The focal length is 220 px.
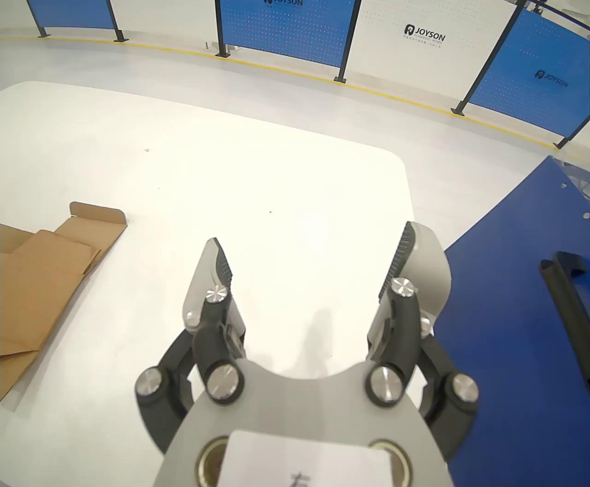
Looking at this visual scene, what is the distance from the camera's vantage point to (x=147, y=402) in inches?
2.50

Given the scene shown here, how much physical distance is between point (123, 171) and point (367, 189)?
40.4cm

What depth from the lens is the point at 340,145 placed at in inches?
18.24

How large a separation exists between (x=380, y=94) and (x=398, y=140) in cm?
108.8

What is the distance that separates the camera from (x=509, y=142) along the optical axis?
7.740 feet

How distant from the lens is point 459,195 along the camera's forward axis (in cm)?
163.6

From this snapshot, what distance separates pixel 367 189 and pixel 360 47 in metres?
2.99

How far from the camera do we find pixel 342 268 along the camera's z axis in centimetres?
28.9

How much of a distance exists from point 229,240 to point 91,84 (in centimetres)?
314.4

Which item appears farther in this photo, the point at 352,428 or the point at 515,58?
the point at 515,58

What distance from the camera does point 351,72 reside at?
2.68 meters

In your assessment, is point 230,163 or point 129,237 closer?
point 129,237

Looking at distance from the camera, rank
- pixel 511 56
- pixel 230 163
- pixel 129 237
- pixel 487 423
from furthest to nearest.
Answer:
pixel 511 56, pixel 230 163, pixel 129 237, pixel 487 423

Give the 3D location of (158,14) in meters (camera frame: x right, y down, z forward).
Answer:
(-1.940, -2.957, 2.651)

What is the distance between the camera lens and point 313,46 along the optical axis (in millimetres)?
2618

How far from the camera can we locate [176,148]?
1.260ft

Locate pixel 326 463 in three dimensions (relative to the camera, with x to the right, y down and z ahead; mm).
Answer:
(5, 48, 44)

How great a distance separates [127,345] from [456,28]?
3.33 m

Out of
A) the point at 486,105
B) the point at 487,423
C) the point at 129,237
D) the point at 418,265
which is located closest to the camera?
the point at 418,265

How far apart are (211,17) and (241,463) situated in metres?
3.98

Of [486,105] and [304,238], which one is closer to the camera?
[304,238]

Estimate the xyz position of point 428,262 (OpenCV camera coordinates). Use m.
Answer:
(0.053, 0.011, 0.093)

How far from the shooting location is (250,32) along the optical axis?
2678 millimetres
